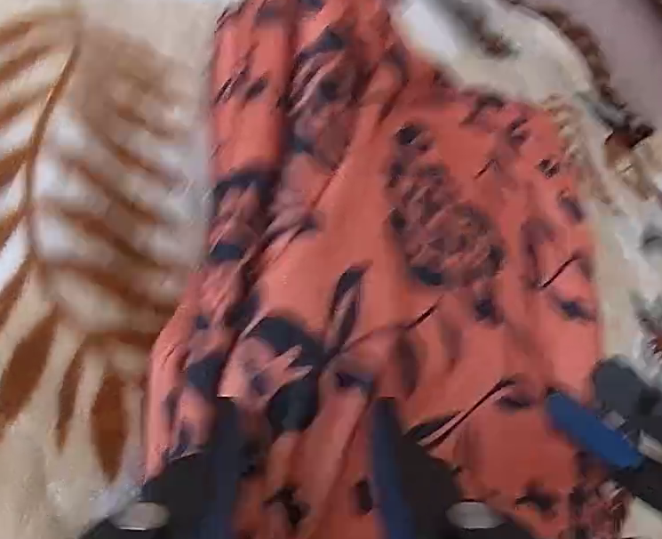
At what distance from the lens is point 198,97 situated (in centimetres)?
20.2

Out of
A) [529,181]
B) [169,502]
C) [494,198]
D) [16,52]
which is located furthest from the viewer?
[529,181]

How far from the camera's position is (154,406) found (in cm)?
13.7

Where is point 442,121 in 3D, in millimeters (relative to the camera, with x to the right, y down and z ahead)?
(52, -68, 242)

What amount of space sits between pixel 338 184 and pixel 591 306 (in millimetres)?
167

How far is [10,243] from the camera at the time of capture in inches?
5.04

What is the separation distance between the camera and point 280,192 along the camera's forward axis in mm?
161

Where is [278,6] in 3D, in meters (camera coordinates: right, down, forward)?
(-0.019, -0.103, 0.196)

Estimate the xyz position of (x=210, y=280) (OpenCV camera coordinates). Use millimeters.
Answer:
(-33, 3, 146)

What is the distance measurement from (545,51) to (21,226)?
0.639 m

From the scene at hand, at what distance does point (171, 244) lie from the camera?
0.167 meters

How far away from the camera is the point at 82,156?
15.1 centimetres

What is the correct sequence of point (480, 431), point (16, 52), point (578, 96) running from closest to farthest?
1. point (16, 52)
2. point (480, 431)
3. point (578, 96)

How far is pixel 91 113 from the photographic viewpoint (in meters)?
0.159

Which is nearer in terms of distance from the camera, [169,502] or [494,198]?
[169,502]

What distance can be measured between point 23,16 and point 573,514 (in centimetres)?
29.3

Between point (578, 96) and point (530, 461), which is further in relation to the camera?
point (578, 96)

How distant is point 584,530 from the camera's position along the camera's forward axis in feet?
0.691

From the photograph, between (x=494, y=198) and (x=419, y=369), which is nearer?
(x=419, y=369)

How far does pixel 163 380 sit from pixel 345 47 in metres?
0.133

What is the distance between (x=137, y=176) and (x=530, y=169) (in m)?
0.210

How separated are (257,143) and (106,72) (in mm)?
64

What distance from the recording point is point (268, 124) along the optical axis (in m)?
0.169
